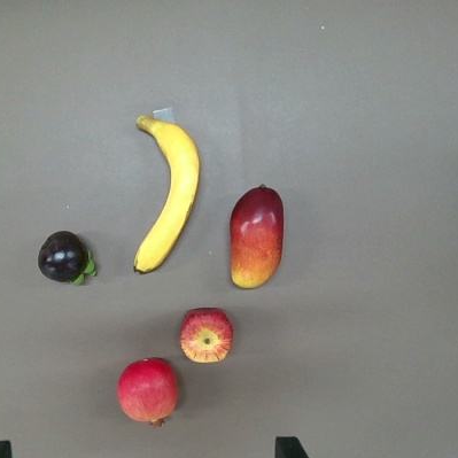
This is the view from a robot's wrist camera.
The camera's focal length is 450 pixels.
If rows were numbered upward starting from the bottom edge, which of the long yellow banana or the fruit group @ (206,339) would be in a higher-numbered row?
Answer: the long yellow banana
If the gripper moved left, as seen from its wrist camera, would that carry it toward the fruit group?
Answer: no
